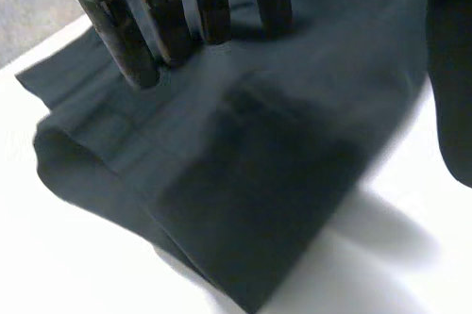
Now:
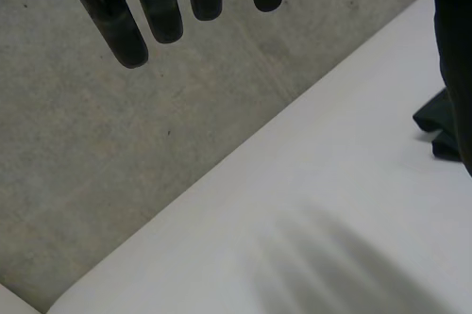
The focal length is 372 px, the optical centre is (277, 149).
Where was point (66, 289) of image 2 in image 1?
out of view
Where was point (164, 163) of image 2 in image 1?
out of view
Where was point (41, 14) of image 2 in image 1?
out of view
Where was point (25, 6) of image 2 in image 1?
out of view
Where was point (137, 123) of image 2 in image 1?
out of view
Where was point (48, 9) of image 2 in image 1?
out of view
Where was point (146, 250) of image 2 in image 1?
out of view
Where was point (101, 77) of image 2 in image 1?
out of view
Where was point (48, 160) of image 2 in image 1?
out of view
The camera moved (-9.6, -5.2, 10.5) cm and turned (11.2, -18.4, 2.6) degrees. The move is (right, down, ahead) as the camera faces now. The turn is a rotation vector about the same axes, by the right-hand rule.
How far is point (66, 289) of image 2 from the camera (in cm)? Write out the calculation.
Match in image 1: out of view, so can't triangulate
Estimated depth ≈ 63.1 cm
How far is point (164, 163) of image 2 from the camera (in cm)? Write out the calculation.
Match in image 1: out of view, so can't triangulate
Estimated depth ≈ 65.1 cm
